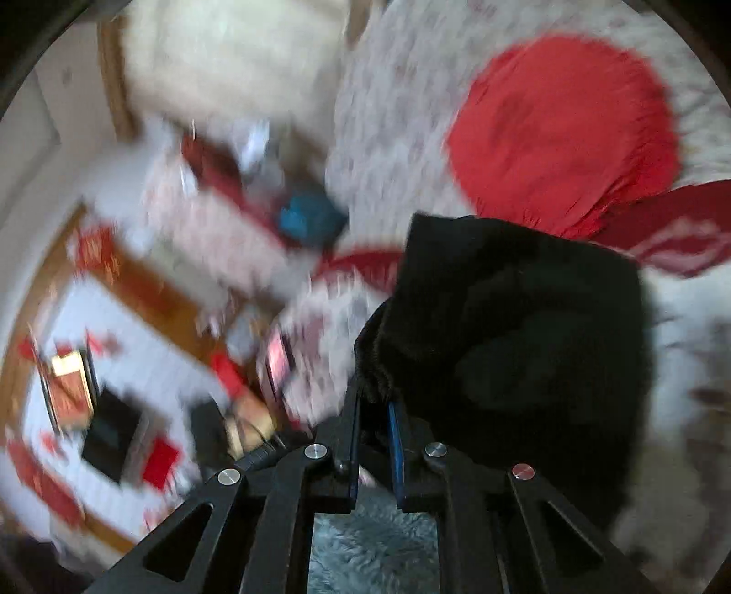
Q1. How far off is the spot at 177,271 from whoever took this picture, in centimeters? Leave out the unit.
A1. 152.7

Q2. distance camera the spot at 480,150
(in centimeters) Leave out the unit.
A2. 33.6

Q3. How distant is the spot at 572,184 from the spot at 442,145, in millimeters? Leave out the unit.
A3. 376

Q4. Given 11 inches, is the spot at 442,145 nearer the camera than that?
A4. No.

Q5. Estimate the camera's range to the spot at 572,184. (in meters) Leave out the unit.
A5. 0.230

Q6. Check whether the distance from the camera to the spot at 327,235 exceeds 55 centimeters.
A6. Yes.

